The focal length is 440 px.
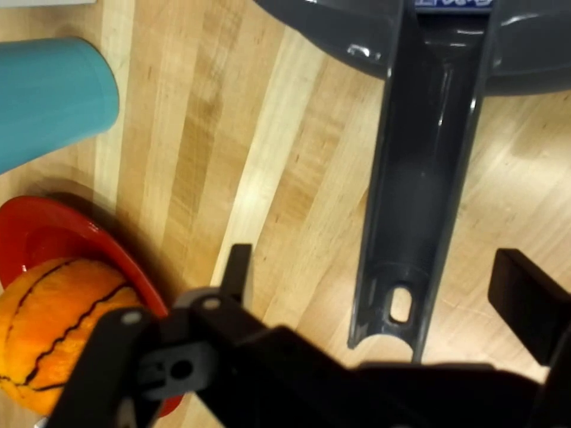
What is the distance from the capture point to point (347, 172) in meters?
0.25

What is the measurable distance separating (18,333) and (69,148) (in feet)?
0.50

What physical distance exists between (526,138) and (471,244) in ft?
0.20

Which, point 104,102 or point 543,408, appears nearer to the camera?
point 543,408

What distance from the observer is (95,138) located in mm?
354

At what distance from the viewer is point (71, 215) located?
36.8cm

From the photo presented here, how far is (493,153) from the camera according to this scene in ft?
0.69

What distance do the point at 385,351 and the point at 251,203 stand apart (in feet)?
0.45

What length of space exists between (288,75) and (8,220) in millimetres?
335

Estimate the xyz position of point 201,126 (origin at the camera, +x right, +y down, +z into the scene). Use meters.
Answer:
(-0.056, -0.059, 0.295)

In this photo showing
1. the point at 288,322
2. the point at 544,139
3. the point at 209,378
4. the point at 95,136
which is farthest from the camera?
the point at 95,136

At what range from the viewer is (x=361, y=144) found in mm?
243

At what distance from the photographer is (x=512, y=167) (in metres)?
0.21

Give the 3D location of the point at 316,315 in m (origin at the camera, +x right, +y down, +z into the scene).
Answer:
(0.022, 0.073, 0.312)

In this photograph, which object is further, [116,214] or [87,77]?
[116,214]

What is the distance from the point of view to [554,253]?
215 mm

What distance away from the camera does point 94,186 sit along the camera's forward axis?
379mm

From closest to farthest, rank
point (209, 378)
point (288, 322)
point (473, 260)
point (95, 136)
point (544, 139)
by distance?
point (209, 378), point (544, 139), point (473, 260), point (288, 322), point (95, 136)

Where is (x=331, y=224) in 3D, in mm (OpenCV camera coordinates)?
(29, 7, 274)

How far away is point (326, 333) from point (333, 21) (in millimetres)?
224

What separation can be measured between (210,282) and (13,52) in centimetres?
20.5

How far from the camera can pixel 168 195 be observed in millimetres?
338
